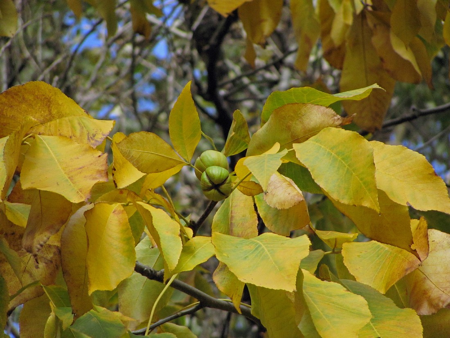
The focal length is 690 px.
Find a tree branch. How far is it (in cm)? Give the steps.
Pixel: (194, 292)
Edge pixels: (135, 266), (259, 321)
Apparent size = √((259 - 135)² + (321 - 266)²) = 136 px
Physical size ≈ 13.5 cm
Distance = focal length · physical size / apparent size = 690 · 13.5 / 136 = 68.5 cm
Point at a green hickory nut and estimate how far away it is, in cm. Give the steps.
Pixel: (216, 183)
Edge pixels: (212, 166), (219, 200)
Apparent size = √((219 - 212)² + (200 - 166)²) = 35 px
Physical size ≈ 3.1 cm
Distance = focal length · physical size / apparent size = 690 · 3.1 / 35 = 61.1 cm
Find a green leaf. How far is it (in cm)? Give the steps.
Pixel: (309, 98)
Edge pixels: (264, 104), (379, 87)
Apparent size = √((379 - 264)² + (104 - 87)²) = 116 px
Physical size ≈ 10.3 cm
Distance = focal length · physical size / apparent size = 690 · 10.3 / 116 = 61.3 cm
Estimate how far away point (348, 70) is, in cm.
102.5
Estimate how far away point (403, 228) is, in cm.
56.4
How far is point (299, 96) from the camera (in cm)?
61.2
